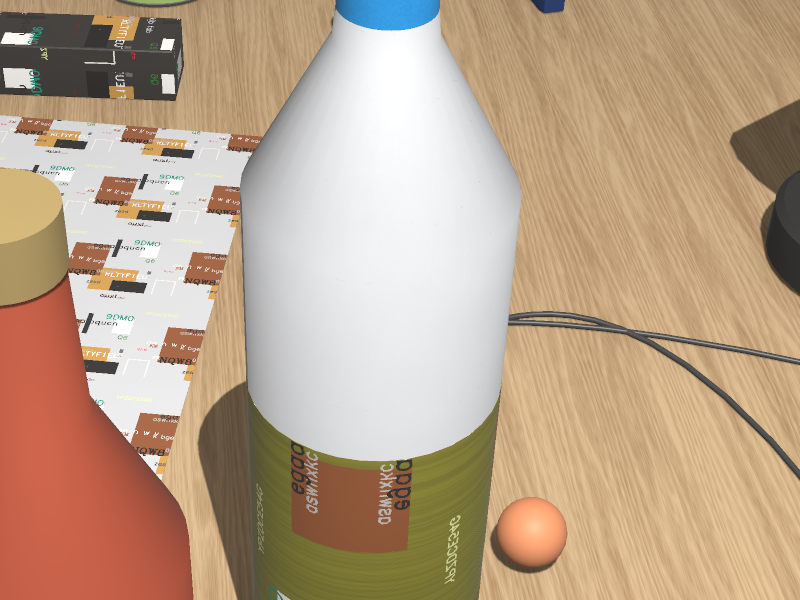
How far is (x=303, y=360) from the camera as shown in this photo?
1.548 ft

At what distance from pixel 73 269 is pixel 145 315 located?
0.056 meters

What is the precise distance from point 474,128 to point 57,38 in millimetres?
545

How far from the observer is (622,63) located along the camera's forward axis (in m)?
1.005

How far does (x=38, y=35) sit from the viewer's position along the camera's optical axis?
93.4 centimetres

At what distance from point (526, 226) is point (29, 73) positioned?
0.324 meters

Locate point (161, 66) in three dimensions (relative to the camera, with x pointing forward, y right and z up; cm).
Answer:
(93.1, -14.6, 14.3)

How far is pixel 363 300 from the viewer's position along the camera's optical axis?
449 millimetres

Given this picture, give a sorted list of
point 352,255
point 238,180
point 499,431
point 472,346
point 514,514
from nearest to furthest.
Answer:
point 352,255
point 472,346
point 514,514
point 499,431
point 238,180

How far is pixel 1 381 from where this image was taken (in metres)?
0.357

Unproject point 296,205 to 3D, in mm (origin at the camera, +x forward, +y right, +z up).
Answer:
(446, -30, 28)

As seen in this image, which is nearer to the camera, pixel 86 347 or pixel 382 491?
pixel 382 491

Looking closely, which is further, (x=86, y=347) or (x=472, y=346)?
(x=86, y=347)

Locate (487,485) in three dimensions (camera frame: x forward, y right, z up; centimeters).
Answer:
(53.9, 3.1, -6.6)

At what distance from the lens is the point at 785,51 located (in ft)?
3.366

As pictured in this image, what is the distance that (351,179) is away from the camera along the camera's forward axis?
438 millimetres

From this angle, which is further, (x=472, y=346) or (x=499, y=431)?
(x=499, y=431)

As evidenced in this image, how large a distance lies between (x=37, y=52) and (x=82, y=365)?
594 millimetres

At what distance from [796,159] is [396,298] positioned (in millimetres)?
539

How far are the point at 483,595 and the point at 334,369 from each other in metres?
0.216

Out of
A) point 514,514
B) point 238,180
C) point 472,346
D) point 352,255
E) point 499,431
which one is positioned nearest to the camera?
point 352,255

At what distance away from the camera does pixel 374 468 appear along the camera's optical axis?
1.616 feet

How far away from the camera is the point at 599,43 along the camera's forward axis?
3.362ft
